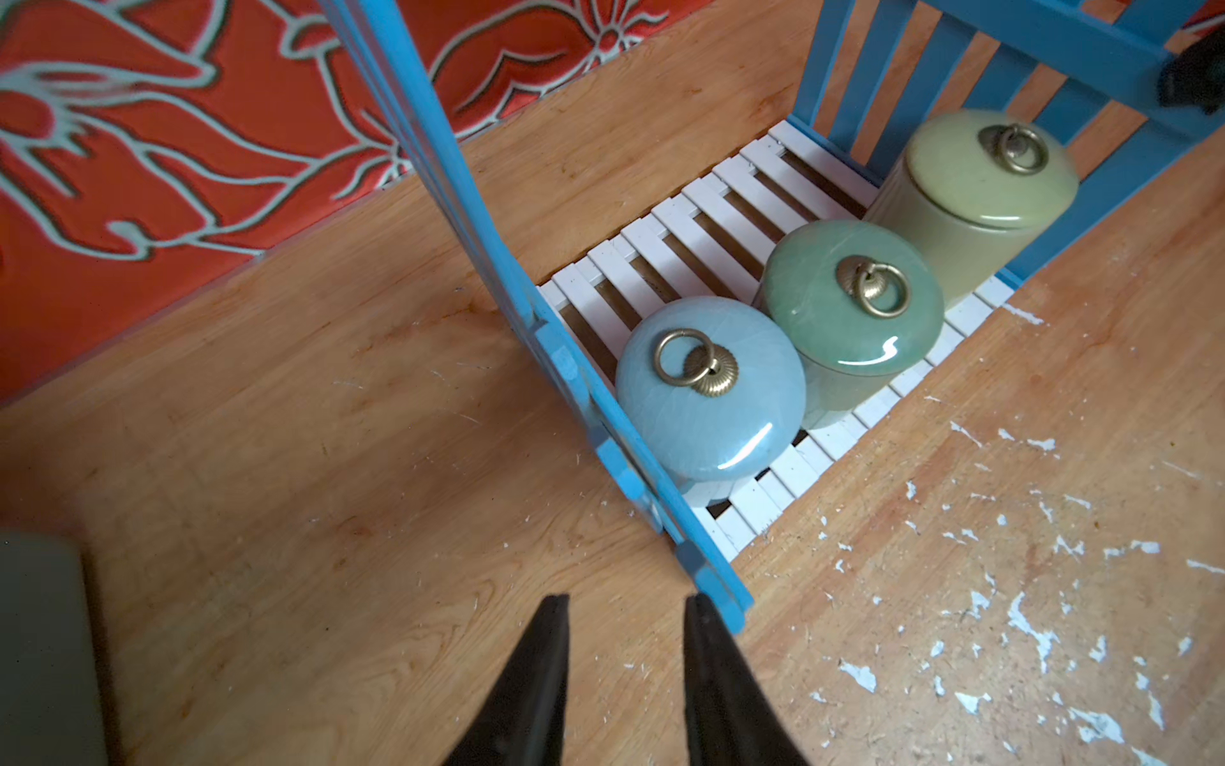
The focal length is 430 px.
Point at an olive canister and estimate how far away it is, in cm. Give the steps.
Position in the image: (980, 184)
Opposite edges: (914, 133), (1025, 246)
Apparent size = sqrt((1025 - 914)^2 + (246 - 133)^2) = 158 px
Real size: about 7.8 cm
Depth = focal length * real size / apparent size = 430 * 7.8 / 158 = 21.2 cm
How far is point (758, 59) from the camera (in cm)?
42.4
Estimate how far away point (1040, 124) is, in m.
0.235
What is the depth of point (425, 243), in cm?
35.7
